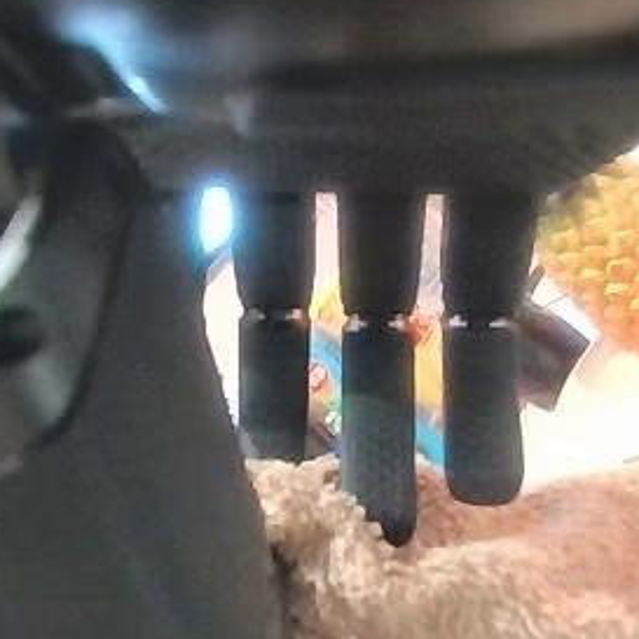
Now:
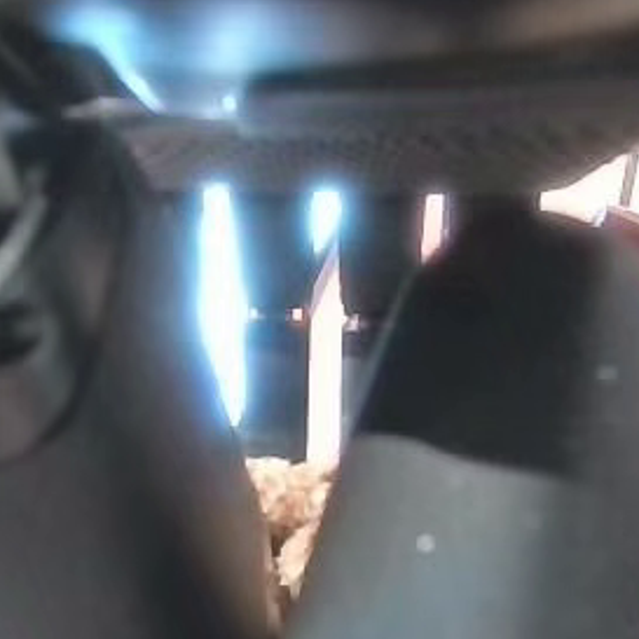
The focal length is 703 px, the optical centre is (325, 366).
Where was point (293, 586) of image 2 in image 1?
out of view
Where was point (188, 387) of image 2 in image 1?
on the gripper
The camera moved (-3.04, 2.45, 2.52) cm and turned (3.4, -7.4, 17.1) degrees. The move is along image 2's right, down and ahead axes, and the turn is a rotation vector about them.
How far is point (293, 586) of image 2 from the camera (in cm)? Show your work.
Match in image 1: out of view, so can't triangulate
Depth: about 9.4 cm
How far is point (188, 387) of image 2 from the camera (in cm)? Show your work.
Match in image 1: it moves with the camera, so can't triangulate
Depth: about 6.2 cm
